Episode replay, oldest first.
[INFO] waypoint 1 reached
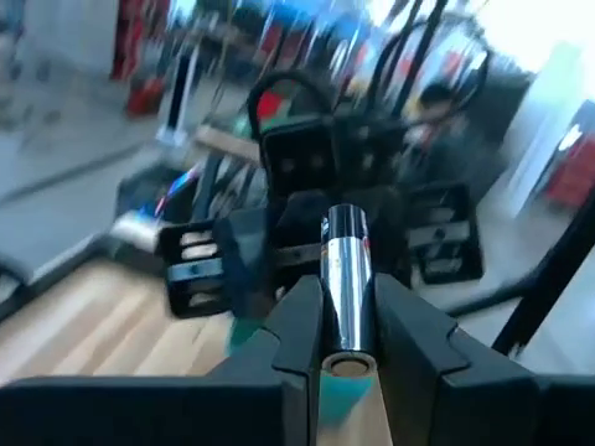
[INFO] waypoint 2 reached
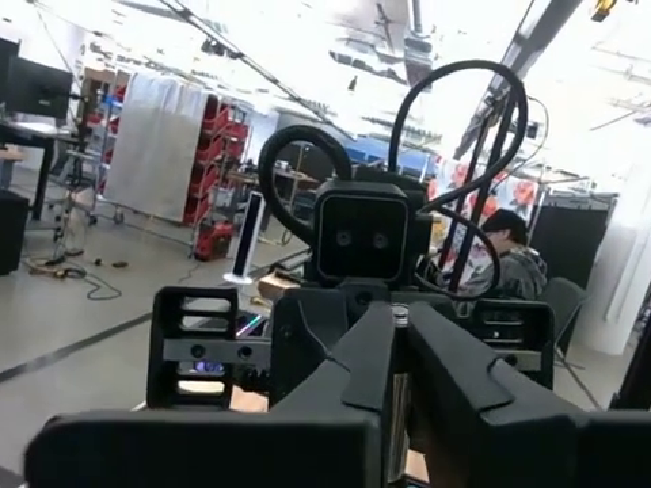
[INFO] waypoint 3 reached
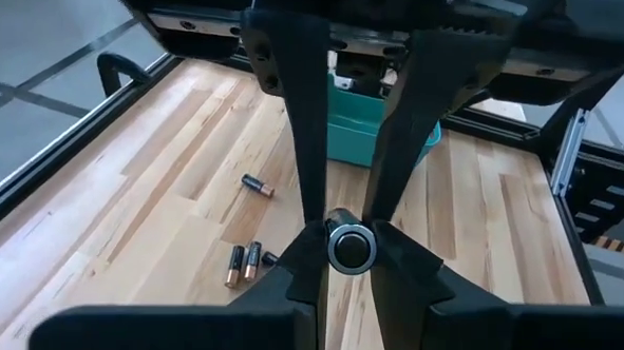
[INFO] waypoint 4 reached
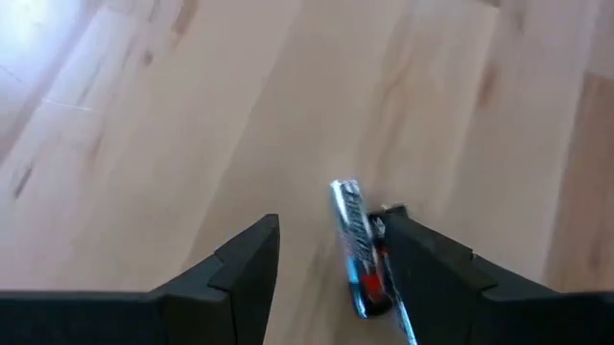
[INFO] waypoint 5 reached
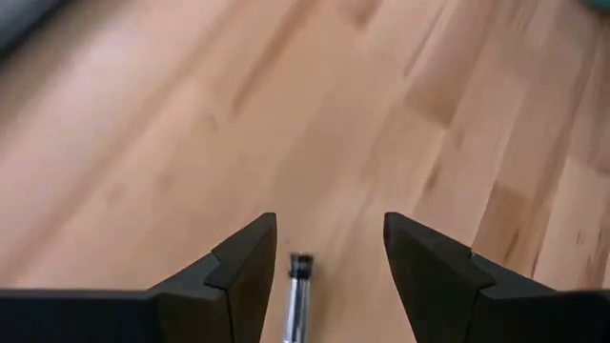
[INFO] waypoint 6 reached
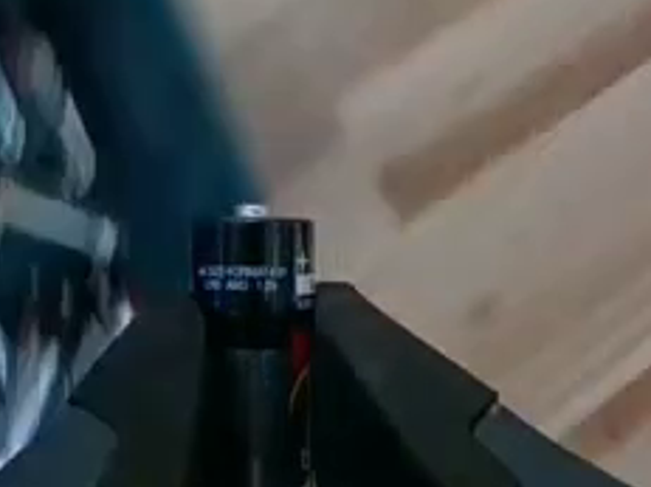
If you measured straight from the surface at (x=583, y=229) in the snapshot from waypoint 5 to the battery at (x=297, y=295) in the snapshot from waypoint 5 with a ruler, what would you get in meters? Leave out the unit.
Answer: 0.20
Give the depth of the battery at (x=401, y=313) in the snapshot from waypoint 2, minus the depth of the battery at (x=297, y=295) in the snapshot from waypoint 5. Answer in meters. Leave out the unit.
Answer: -0.08
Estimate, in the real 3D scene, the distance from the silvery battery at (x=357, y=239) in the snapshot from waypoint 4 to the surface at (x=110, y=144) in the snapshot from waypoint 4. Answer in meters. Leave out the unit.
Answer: 0.11
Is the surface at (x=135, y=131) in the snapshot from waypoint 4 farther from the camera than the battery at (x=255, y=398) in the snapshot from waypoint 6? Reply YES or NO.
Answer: YES.
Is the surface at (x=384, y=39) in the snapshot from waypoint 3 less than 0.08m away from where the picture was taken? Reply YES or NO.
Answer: NO.
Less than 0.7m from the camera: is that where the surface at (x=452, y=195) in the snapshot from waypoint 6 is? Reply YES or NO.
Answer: YES.
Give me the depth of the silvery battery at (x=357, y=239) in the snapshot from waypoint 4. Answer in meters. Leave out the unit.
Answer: 0.11
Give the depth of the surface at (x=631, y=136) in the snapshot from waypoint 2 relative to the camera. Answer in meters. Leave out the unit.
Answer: 4.27
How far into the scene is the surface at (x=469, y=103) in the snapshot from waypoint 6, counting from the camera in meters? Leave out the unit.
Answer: 0.29
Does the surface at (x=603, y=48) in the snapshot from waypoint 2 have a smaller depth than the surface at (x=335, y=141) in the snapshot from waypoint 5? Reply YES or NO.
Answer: NO.
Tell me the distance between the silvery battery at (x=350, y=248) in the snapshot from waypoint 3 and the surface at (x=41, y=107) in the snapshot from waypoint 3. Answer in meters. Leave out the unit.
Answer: 2.20
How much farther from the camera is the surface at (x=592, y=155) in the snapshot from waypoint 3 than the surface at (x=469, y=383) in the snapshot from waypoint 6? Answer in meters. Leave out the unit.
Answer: 0.56
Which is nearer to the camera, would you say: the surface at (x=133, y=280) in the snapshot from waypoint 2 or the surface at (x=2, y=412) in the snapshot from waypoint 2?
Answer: surface at (x=2, y=412) in the snapshot from waypoint 2
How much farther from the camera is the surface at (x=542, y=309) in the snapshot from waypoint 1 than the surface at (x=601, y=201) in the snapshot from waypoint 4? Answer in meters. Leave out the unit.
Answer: 0.49
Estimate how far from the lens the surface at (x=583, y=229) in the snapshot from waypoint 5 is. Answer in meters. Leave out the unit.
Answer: 0.21
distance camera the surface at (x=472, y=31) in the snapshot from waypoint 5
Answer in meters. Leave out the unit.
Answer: 0.26
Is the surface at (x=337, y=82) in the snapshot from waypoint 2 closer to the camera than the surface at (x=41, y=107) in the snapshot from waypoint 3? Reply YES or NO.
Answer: NO.
